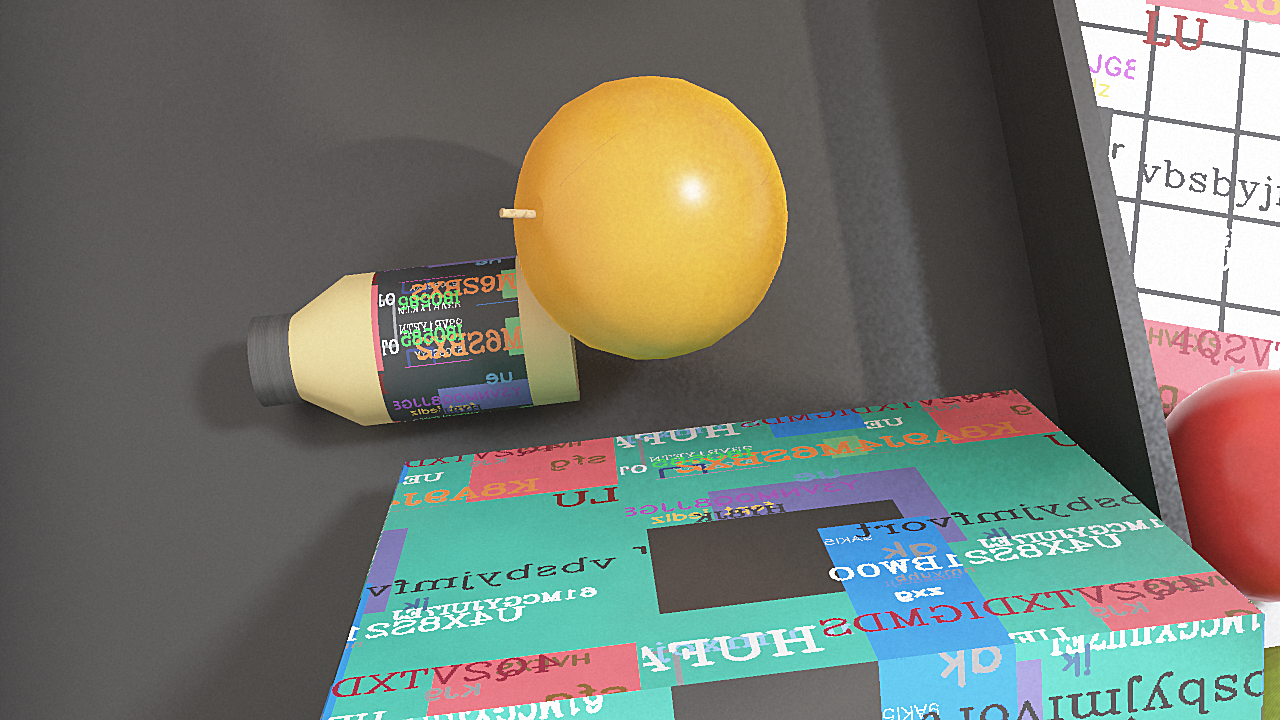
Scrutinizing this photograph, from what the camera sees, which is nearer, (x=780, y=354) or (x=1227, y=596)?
(x=1227, y=596)

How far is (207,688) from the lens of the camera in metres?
0.45

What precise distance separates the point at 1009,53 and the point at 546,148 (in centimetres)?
18.7

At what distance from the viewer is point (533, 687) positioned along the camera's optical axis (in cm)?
28.8

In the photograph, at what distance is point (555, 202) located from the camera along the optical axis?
0.38 m

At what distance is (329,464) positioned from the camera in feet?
1.54

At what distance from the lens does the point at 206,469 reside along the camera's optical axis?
0.47 metres

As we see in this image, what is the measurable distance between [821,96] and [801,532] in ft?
0.68

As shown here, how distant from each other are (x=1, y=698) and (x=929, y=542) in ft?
1.02

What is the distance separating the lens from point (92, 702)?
0.45 m

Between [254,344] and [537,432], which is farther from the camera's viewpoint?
[537,432]

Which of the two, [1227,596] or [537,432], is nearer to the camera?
[1227,596]

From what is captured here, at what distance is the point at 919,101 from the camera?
499 millimetres

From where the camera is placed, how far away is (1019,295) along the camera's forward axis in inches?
18.97

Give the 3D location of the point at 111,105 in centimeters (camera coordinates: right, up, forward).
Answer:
(-19.3, 9.3, 50.0)

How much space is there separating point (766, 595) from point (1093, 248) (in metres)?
0.17

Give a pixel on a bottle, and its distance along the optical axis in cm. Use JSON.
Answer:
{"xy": [416, 346], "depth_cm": 42.8}

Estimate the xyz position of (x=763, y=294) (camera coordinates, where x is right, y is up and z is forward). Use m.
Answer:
(0.036, 0.019, 0.397)
